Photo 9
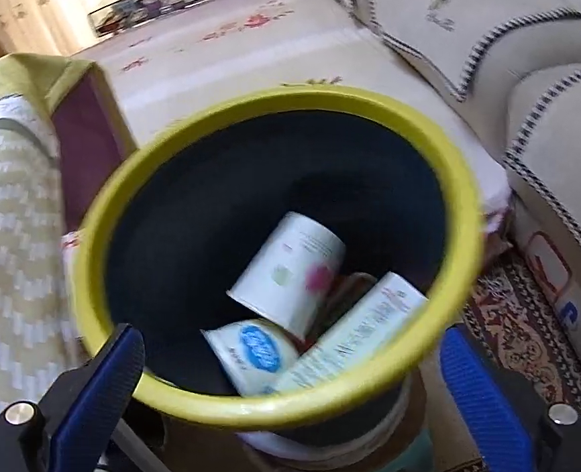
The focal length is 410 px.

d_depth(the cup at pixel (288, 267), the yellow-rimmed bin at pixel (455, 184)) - 11.8 centimeters
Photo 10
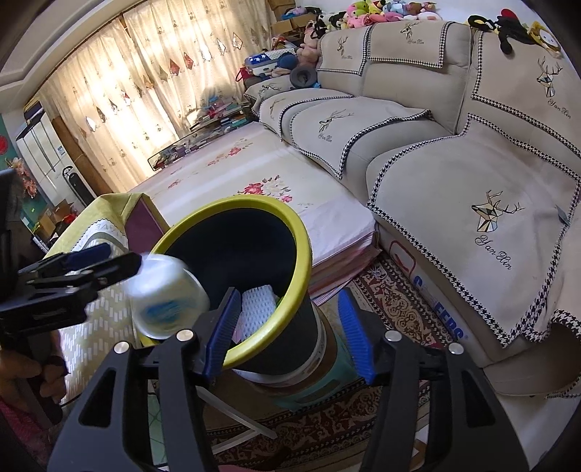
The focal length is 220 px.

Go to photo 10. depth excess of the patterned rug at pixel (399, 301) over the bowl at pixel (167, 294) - 61.3 centimeters
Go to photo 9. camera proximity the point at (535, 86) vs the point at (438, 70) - the point at (535, 86)
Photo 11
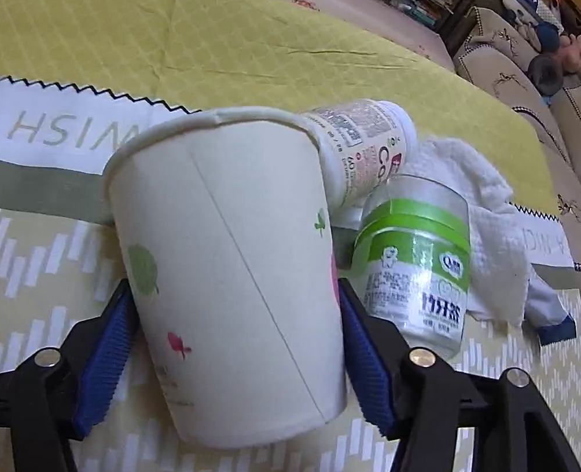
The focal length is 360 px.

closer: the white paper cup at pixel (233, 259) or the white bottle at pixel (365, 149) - the white paper cup
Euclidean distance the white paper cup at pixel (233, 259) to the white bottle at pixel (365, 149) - 7.9 centimeters
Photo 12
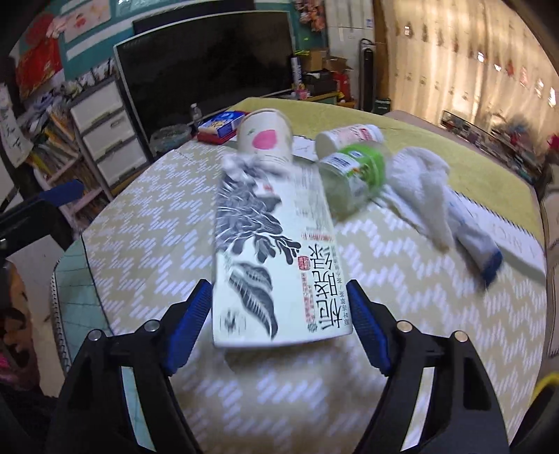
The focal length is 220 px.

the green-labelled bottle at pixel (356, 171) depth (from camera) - 17.1 centimeters
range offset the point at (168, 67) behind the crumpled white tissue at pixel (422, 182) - 84.5 centimeters
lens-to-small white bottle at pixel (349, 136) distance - 22.0 centimeters
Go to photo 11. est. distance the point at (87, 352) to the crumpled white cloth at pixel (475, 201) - 20.3 centimeters
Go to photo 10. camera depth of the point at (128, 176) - 230.1 centimeters
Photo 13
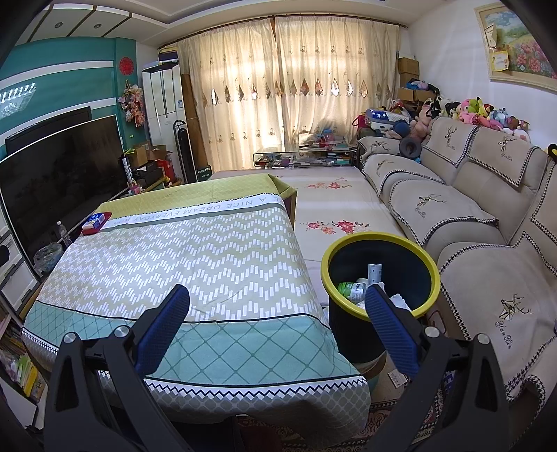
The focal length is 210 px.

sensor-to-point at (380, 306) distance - 8.7 centimeters
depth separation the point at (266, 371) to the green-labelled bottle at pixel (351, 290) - 22.4 centimeters
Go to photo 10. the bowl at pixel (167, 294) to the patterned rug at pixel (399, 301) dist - 84.7 centimeters
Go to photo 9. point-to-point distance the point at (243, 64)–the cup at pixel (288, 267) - 125.6 centimeters
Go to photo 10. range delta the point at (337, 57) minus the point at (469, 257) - 89.9 centimeters
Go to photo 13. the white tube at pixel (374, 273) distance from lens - 43.4 centimeters
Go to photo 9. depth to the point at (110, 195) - 26.1 centimeters
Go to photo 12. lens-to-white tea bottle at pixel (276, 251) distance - 11.3 centimeters
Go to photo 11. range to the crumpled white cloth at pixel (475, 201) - 19.1 centimeters
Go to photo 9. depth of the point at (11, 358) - 16.6 centimeters
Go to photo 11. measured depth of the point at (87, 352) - 7.4 centimeters
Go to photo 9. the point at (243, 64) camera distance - 138.9 centimeters
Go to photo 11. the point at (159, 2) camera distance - 17.0 centimeters
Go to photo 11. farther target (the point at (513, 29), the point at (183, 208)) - the point at (513, 29)
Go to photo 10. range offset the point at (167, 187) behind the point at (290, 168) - 43.8 centimeters
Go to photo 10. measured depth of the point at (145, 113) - 200.8 centimeters
